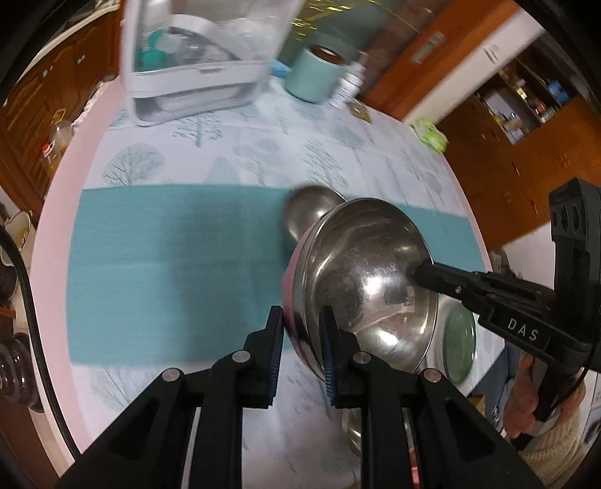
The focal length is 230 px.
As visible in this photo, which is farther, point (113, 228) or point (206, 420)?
point (113, 228)

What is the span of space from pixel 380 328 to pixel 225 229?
0.209m

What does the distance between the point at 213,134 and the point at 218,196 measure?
0.405 ft

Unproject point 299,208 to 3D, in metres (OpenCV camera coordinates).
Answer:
(0.000, -0.054, 0.265)

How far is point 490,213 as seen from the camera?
141.1 cm

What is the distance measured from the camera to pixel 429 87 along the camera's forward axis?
0.517 metres

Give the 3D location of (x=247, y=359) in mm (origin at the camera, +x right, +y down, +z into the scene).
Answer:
(-18, 36, 73)

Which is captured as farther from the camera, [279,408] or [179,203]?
[179,203]

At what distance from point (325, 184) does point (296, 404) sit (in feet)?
1.077

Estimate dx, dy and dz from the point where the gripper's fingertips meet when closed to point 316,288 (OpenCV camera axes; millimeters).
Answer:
(10, -17, -4)

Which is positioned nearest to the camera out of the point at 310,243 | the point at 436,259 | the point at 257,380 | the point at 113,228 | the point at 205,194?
the point at 257,380

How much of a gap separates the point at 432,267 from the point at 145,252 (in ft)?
0.917

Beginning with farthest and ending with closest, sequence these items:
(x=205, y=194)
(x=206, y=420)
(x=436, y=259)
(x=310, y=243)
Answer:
(x=436, y=259)
(x=205, y=194)
(x=310, y=243)
(x=206, y=420)

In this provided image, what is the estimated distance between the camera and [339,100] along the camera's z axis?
0.477m

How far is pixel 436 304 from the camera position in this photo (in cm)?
14.5

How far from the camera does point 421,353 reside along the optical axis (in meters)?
0.133

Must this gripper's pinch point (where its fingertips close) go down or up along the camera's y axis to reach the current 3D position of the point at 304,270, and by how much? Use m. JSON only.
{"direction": "up", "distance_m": 0.028}

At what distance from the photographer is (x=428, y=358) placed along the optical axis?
12.75 inches

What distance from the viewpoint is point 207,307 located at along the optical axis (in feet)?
0.765

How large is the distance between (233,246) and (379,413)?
0.247 metres

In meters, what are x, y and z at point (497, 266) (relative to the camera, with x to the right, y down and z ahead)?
(1.516, 0.086, 1.287)

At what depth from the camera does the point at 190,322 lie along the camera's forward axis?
8.65 inches

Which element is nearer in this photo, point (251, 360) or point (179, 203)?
point (251, 360)

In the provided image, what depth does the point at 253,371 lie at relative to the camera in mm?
72

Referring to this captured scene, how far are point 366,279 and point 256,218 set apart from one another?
7.39 inches

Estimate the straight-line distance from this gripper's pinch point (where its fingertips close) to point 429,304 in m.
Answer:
0.096

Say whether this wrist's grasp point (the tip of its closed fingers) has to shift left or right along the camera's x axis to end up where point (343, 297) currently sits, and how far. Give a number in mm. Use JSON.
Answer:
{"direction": "right", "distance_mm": 28}
